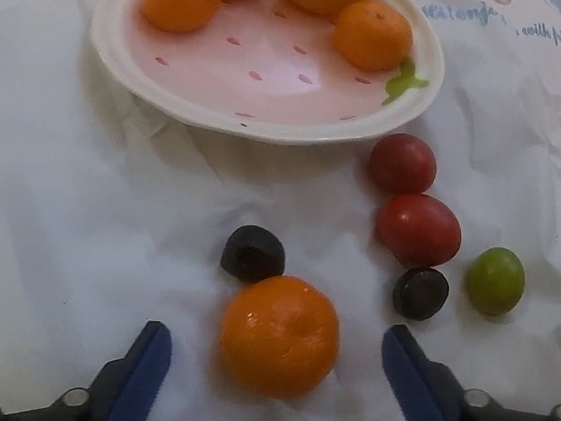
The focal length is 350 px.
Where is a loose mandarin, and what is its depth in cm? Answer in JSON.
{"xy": [279, 337], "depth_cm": 10.5}
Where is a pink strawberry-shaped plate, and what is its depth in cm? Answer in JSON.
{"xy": [419, 104], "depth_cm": 14.8}
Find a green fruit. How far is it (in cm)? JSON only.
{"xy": [495, 280], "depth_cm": 13.5}
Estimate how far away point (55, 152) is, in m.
0.127
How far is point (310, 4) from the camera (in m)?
0.176
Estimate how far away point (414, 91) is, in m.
0.157
